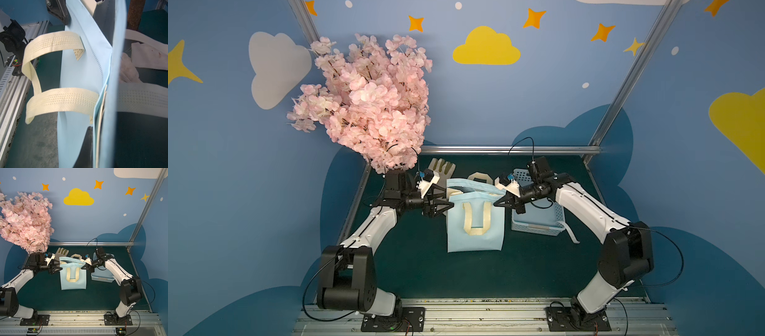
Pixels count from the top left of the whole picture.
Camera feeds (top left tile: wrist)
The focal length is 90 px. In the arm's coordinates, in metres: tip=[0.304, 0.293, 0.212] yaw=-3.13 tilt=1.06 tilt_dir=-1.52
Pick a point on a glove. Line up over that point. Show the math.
Glove: pixel (160, 58)
Spot straight below the gripper: (96, 143)
Error right in the picture ~ 0.263 m
Error up in the picture ~ 0.267 m
Picture right, in the arm's axes = (cos(yaw), sin(yaw)) = (cos(-3.13), sin(-3.13)) = (-1.000, -0.012)
Picture up, in the arm's axes = (-sin(yaw), cos(yaw)) = (0.012, -1.000)
Move = error right * picture right + error up * picture up = 0.263 * (-1.000, -0.012) + 0.267 * (0.012, -1.000) = (-0.260, -0.270) m
Target = tip + move = (0.304, 0.293) + (-0.260, -0.270) = (0.044, 0.023) m
Length of the move = sqrt((-0.260)**2 + (-0.270)**2) = 0.375 m
Lined up to begin with (within 0.02 m)? 0.375 >= 0.02, so no
